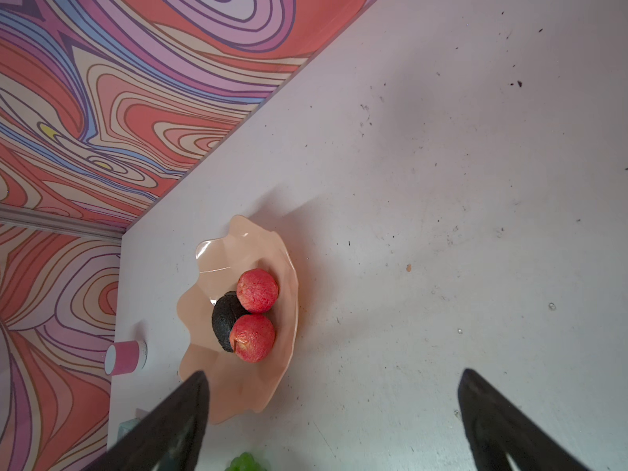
The camera sees the fruit bowl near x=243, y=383 at a depth of 37cm.
Relative to the jaws, the side-to-side position of the fruit bowl is 12cm left.
